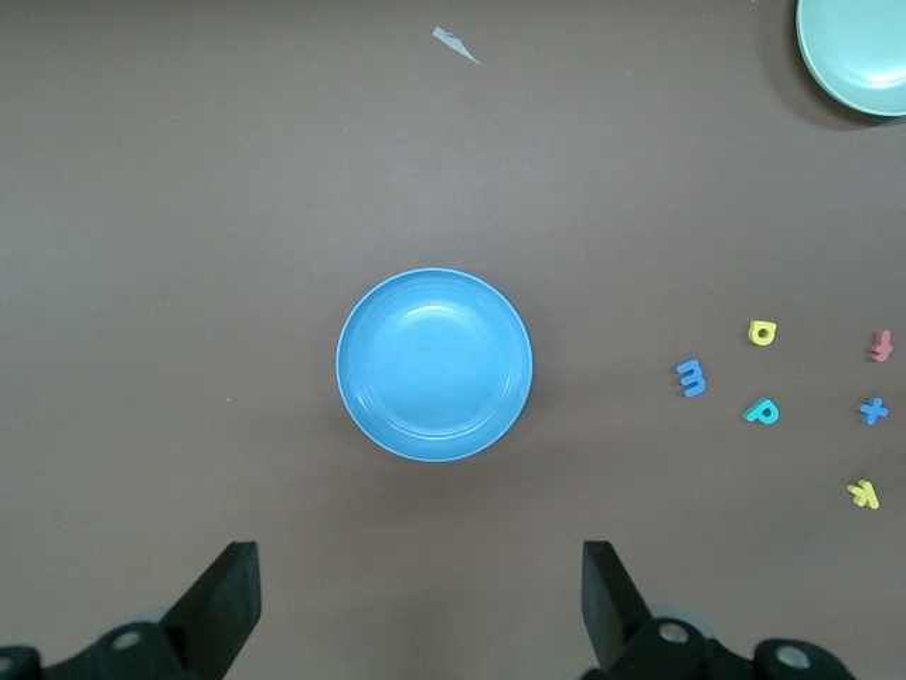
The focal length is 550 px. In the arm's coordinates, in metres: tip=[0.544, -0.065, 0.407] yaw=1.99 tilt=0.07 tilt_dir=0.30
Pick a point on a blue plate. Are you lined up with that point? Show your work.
Blue plate: at (435, 363)
Where the gripper would land: (450, 345)
Offset right in the picture ≈ -0.017 m
Offset up in the picture ≈ -0.019 m
Picture right, in the arm's axes = (cos(yaw), sin(yaw)) = (cos(1.99), sin(1.99)) = (-0.407, 0.913)
Picture up, in the arm's axes = (-sin(yaw), cos(yaw)) = (-0.913, -0.407)
Move = offset right * picture right + offset up * picture up = -0.017 * (-0.407, 0.913) + (-0.019) * (-0.913, -0.407) = (0.024, -0.008) m
Goal = tip + move = (0.544, -0.065) + (0.024, -0.008) = (0.568, -0.073) m
Distance to move = sqrt(0.024^2 + (-0.008)^2) = 0.025 m
Lined up (within 0.02 m)? 0.025 >= 0.02, so no
